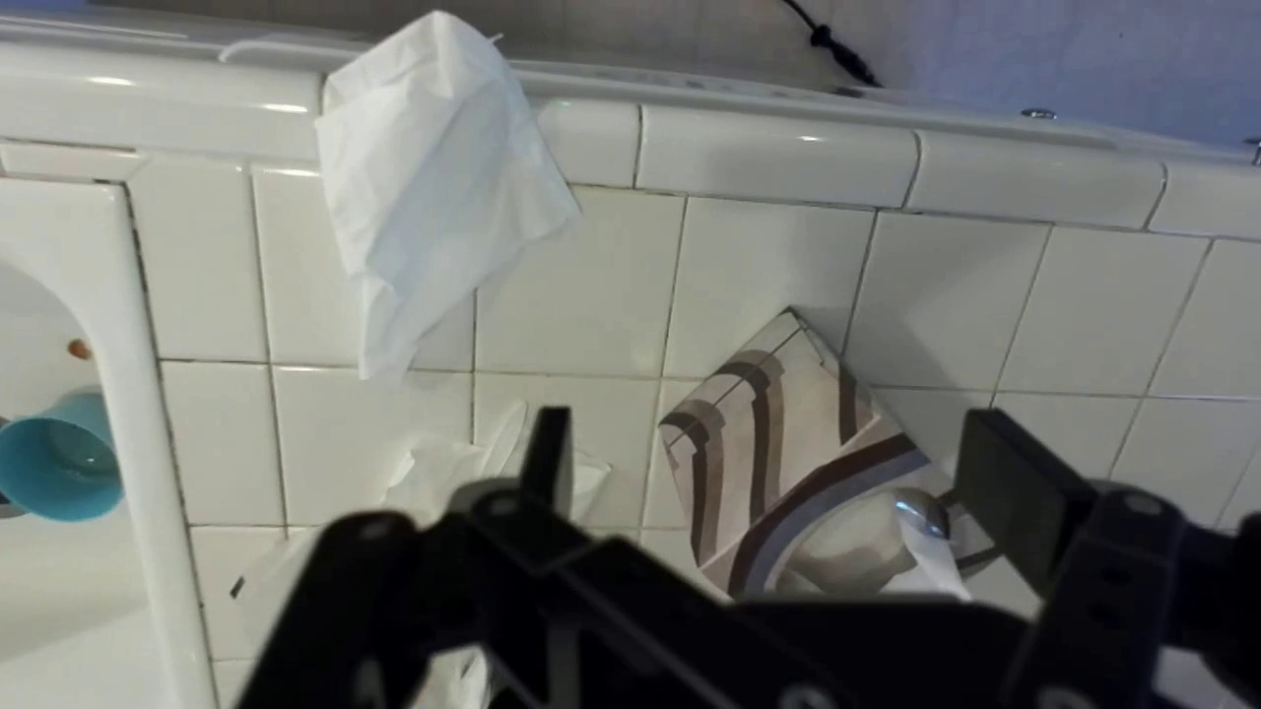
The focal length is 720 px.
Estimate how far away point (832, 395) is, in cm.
34.2
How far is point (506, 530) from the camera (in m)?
0.11
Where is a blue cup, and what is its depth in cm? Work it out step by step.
Location: (59, 461)
Endpoints: (44, 412), (68, 521)
Span in the image = sqrt((68 - 44)**2 + (521 - 412)**2) = 112 px
True span ~ 9.0 cm
Depth = focal length * true span / span in the image = 720 * 9.0 / 112 = 57.9 cm
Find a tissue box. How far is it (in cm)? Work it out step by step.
Location: (785, 446)
Endpoints: (718, 585), (898, 425)
Span in the image = sqrt((898 - 718)**2 + (585 - 425)**2) = 241 px
True span ~ 11.0 cm
Depth = focal length * true span / span in the image = 720 * 11.0 / 241 = 32.9 cm
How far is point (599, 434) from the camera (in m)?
0.45
